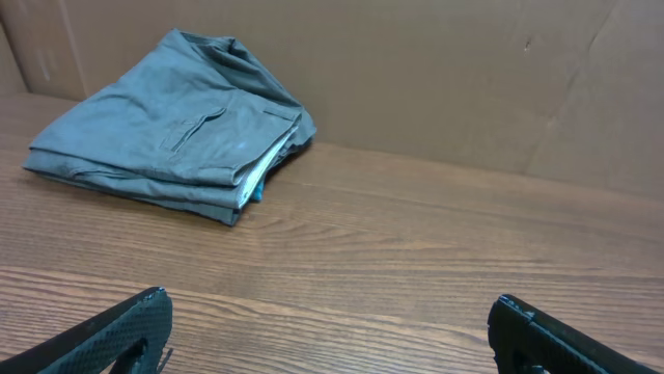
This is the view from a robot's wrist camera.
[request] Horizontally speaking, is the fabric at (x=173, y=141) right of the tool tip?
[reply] no
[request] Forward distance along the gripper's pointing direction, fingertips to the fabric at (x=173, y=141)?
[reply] Looks like 12.2 in.
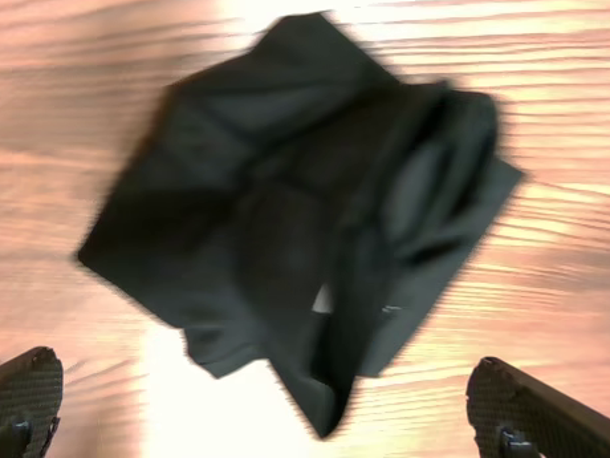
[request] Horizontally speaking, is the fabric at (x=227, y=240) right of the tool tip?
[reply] no
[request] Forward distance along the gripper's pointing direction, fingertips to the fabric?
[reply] Looks like 6.7 in.
